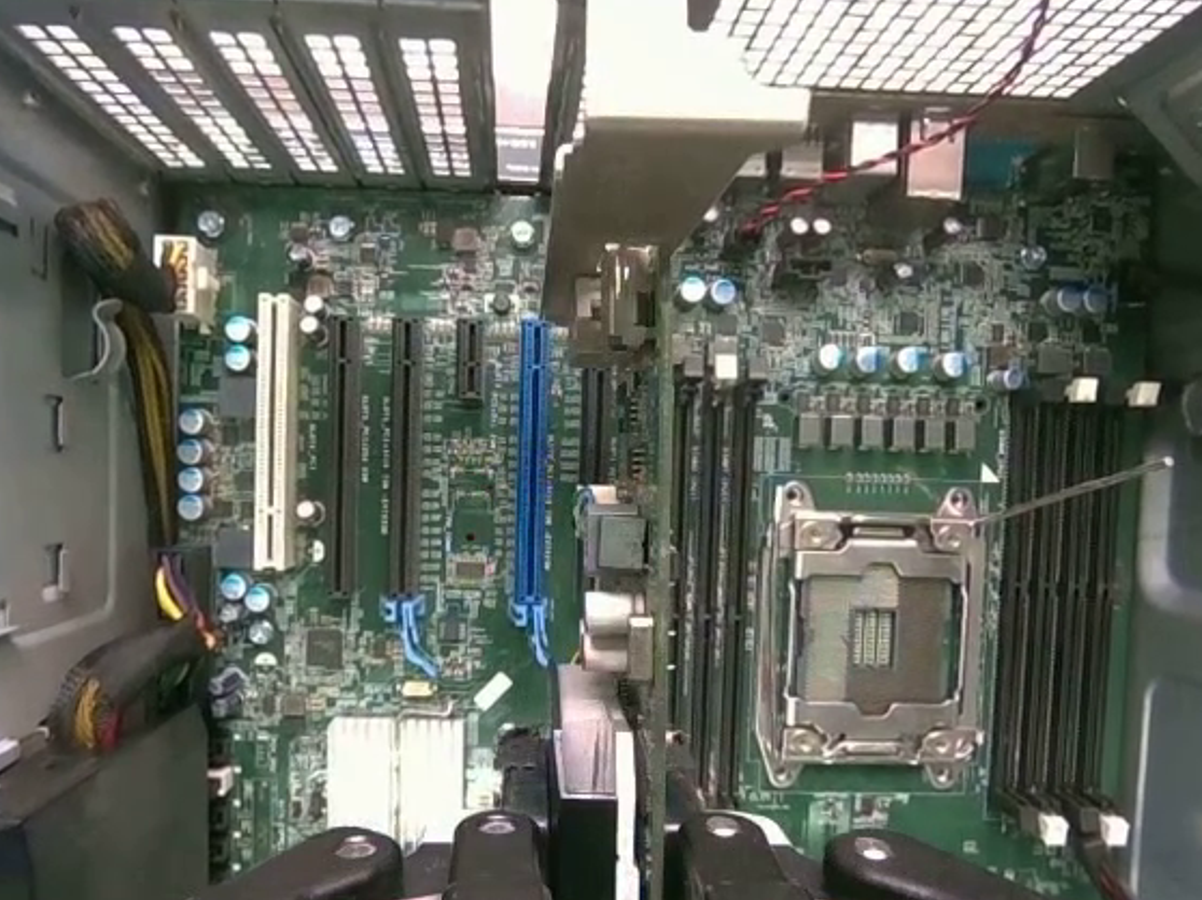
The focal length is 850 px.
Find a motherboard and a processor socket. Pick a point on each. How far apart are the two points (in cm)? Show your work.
Motherboard: at (399, 442), depth ≈ 27.2 cm
Processor socket: at (869, 644), depth ≈ 28.2 cm
Gap across the image ≈ 16.9 cm
Depth gap = 28.2 - 27.2 = 1.0 cm
Total distance = √(gap across the image² + depth gap²) = √(16.9² + 1.0²) = 16.9 cm
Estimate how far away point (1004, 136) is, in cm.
26.4
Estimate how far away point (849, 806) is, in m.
0.287
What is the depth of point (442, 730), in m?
0.277
